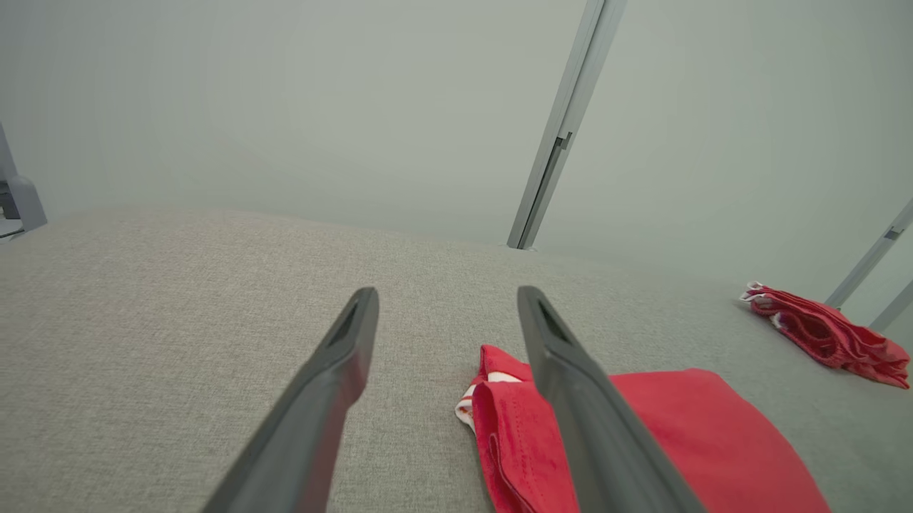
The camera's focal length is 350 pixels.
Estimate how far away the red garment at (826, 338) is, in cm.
39.6
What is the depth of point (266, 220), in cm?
41.4
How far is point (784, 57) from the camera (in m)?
0.634
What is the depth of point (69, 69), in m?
0.506
